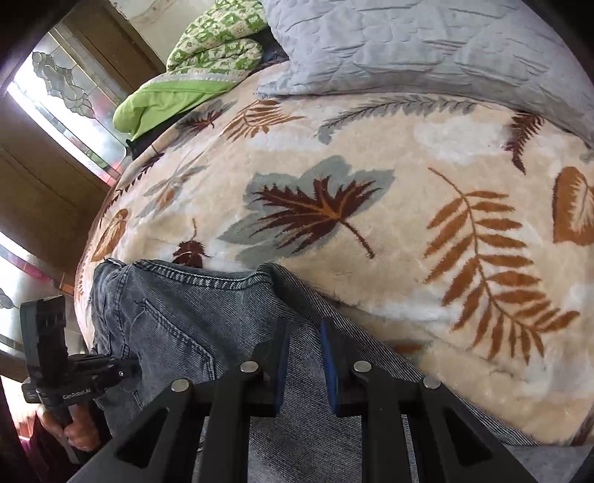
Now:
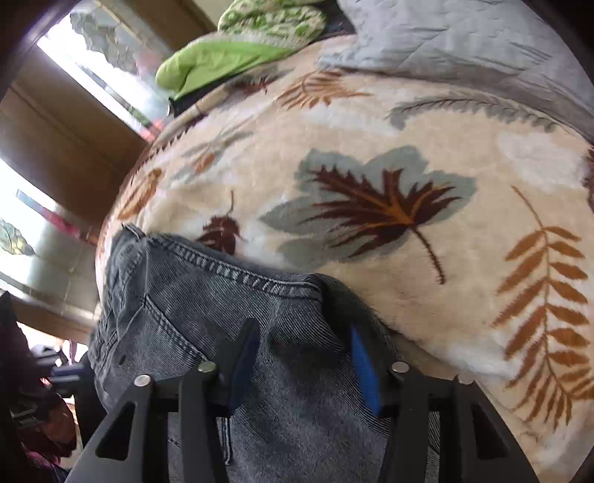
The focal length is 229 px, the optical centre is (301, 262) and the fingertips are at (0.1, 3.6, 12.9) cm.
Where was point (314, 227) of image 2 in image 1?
[263, 236]
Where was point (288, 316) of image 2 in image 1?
[250, 300]
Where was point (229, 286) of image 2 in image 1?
[204, 292]
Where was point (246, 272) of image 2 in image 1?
[216, 278]
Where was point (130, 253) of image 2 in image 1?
[116, 277]
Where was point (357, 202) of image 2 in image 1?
[295, 210]
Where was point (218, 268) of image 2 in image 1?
[194, 280]
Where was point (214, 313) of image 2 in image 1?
[196, 317]
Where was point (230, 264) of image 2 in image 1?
[203, 275]
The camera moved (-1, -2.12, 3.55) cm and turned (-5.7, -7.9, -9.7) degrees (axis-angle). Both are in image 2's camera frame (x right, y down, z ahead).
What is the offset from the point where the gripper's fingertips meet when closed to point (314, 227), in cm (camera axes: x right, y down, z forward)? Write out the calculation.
In image 1: (263, 236)
Lens distortion: small
With the camera's turn undone = (263, 236) rotated by (5.7, 7.9, 9.7) degrees = (301, 210)
Disparity in y = 210 − 227 = -17 px
Pixels from centre = 210 − 262 = -52 px
Depth = (focal length × move down − pixels from centre × move ahead) / disparity = (229 × (-2.12) − (-52) × 3.55) / (-17) = (-485.48 − (-184.6)) / (-17) = -300.88 / (-17) = 17.7 cm
Right of the camera = (x − centre x) × depth / focal length = (314 − 301) × 17.7 / 229 = 1.0 cm
Down from the camera = (y − centre y) × depth / focal length = (227 − 262) × 17.7 / 229 = -2.7 cm
Offset = (right, down, depth) − fingertips = (1.0, -2.7, 17.7) − (0.1, 3.6, 12.9) = (0.9, -6.3, 4.8) cm
Between the fingers? no
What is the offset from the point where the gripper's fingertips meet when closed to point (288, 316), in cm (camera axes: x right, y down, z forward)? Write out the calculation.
In image 1: (250, 300)
Lens distortion: small
With the camera's turn undone = (250, 300) rotated by (5.7, 7.9, 9.7) degrees = (279, 270)
Disparity in y = 270 − 316 = -46 px
Pixels from centre = 270 − 262 = 8 px
Depth = (focal length × move down − pixels from centre × move ahead) / disparity = (229 × (-2.12) − 8 × 3.55) / (-46) = (-485.48 − 28.4) / (-46) = -513.88 / (-46) = 11.2 cm
Right of the camera = (x − centre x) × depth / focal length = (288 − 301) × 11.2 / 229 = -0.6 cm
Down from the camera = (y − centre y) × depth / focal length = (316 − 262) × 11.2 / 229 = 2.6 cm
Offset = (right, down, depth) − fingertips = (-0.6, 2.6, 11.2) − (0.1, 3.6, 12.9) = (-0.7, -1.0, -1.7) cm
Between the fingers? maybe
